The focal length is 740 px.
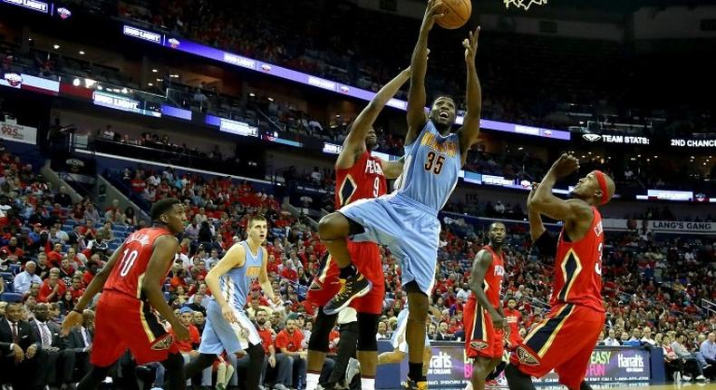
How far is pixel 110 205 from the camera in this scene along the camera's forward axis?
78.3ft

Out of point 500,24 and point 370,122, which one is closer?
point 370,122

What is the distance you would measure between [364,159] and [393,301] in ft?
37.2

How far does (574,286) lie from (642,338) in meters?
14.7

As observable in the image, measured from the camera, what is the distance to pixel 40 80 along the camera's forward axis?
945 inches

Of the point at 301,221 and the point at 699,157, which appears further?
the point at 699,157

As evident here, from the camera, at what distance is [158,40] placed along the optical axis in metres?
28.2

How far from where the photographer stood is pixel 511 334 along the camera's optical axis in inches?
392

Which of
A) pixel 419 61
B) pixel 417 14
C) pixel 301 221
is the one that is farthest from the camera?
pixel 417 14

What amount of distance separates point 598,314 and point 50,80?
886 inches

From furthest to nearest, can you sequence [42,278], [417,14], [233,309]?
[417,14] > [42,278] > [233,309]

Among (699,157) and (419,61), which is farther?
(699,157)

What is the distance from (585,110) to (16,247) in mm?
35487

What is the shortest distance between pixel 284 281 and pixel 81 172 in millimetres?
10575

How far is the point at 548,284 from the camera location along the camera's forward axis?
2980 centimetres

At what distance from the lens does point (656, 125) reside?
143 ft

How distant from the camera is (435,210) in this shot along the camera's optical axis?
222 inches

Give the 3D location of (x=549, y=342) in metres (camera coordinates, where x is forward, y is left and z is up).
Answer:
(5.58, -1.45, -1.11)

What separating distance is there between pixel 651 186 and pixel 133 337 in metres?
41.1

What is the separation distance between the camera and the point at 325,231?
517 centimetres

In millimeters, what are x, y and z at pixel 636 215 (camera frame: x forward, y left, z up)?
(43219, -16298, -1193)

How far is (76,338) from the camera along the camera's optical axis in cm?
1063

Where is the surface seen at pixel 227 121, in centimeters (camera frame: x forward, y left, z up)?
(2939, 517, 290)
